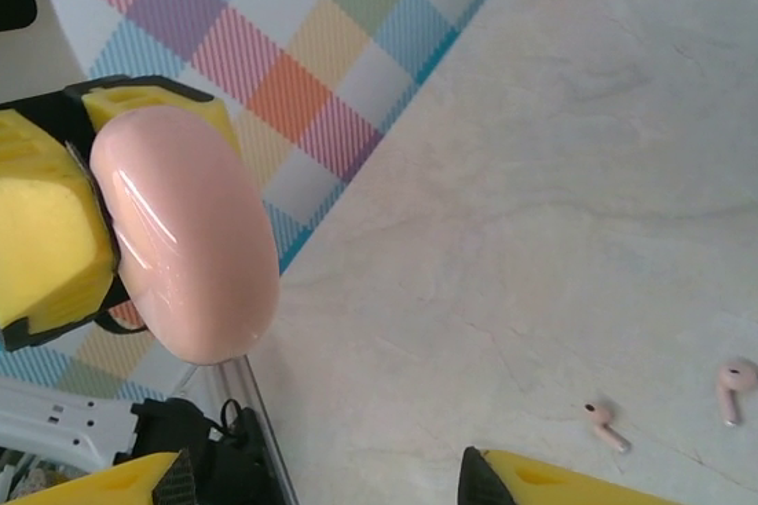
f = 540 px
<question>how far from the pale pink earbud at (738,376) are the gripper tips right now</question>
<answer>28.6 cm.</answer>
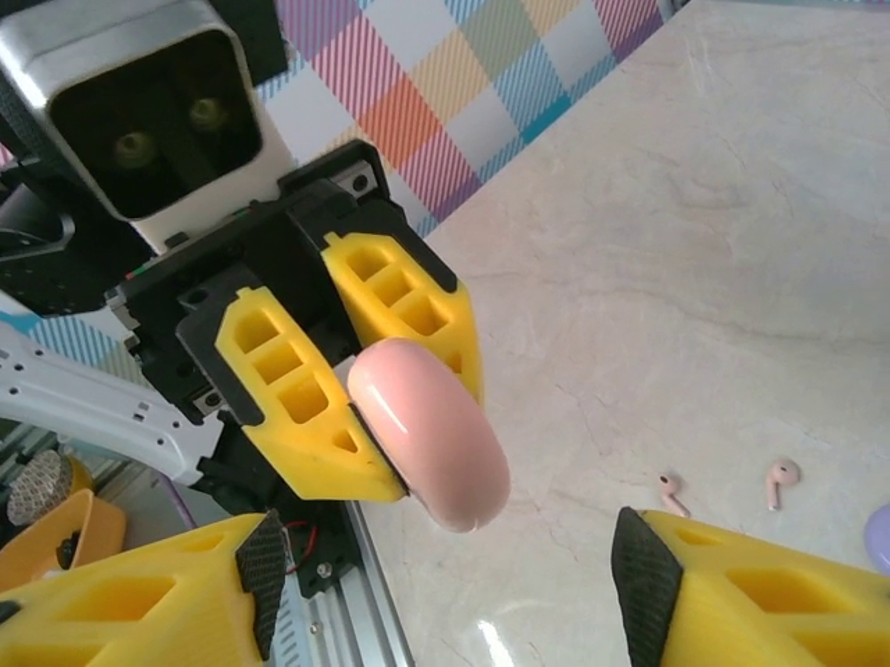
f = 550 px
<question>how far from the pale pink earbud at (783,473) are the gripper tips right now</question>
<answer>34.3 cm.</answer>
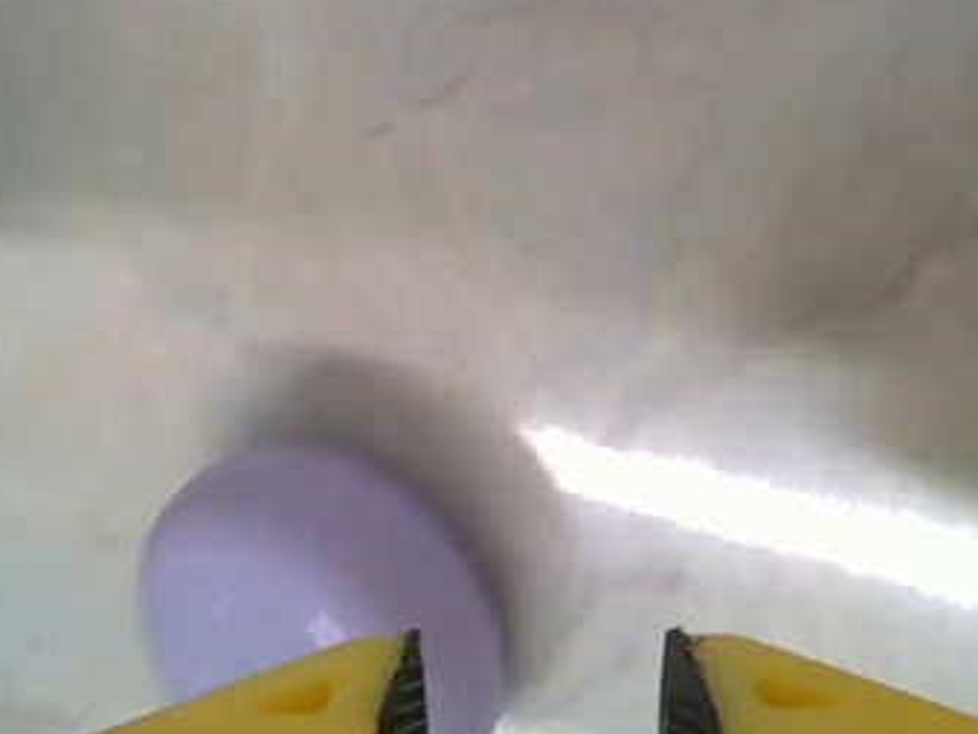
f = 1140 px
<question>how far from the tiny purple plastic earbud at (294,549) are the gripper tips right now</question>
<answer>4.3 cm.</answer>
